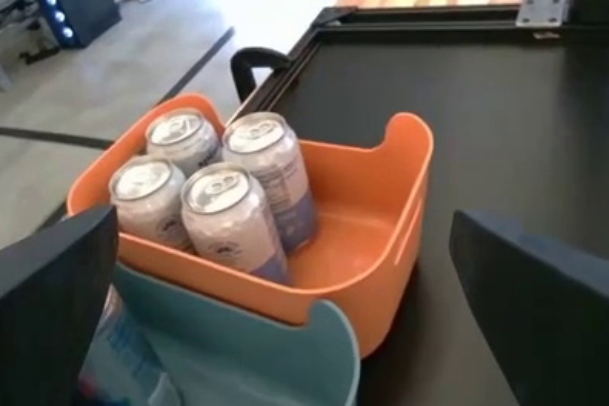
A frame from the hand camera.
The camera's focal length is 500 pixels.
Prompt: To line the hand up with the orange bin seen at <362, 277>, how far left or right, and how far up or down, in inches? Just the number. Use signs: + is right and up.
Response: [2.4, -4.8]

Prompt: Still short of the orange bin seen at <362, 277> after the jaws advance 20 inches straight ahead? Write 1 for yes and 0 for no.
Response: 0

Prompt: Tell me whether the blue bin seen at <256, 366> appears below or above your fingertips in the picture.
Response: below

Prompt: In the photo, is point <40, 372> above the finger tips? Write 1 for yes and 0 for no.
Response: 0

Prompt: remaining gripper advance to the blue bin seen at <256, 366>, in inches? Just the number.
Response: 8.3

